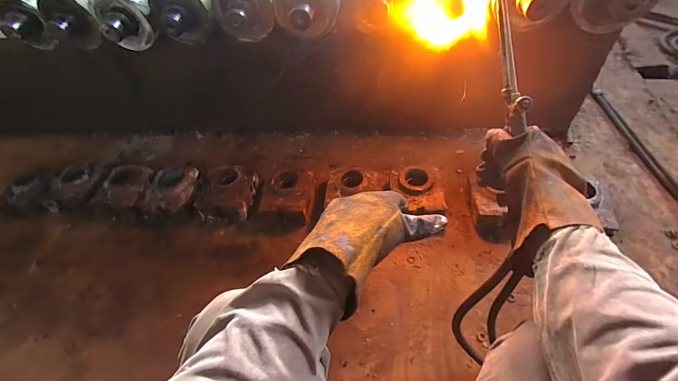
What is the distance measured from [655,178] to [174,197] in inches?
56.93

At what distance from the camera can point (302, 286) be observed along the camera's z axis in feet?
1.085

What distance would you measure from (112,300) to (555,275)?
1.004 m

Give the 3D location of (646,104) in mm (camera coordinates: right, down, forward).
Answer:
(1072, -299, 1139)

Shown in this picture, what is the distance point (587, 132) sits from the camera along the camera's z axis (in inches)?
43.18

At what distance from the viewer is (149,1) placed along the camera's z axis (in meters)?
0.785

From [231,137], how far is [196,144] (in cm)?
12.7

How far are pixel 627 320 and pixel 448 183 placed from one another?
0.784m

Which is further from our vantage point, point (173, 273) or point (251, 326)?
point (173, 273)

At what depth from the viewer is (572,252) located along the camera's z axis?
349 mm

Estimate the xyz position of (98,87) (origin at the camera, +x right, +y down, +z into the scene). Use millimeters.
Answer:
(-816, -350, 1111)

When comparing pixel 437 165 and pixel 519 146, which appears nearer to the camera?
pixel 519 146

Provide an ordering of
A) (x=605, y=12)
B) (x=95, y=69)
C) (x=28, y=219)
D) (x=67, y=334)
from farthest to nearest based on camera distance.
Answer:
(x=95, y=69), (x=28, y=219), (x=67, y=334), (x=605, y=12)

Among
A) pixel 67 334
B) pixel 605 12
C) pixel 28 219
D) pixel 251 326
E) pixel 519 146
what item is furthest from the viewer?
pixel 28 219

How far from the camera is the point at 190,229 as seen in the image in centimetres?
97.2

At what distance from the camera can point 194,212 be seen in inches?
38.94

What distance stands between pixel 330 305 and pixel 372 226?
9.8 centimetres

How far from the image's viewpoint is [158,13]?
2.521ft

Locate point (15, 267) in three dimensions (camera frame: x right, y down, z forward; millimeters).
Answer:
(-881, 210, 892)

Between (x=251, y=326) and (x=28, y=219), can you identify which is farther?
(x=28, y=219)

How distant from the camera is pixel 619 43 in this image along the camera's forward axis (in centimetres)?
130.9

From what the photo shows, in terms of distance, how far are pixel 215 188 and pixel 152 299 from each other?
352mm

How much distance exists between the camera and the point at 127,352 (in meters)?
0.816
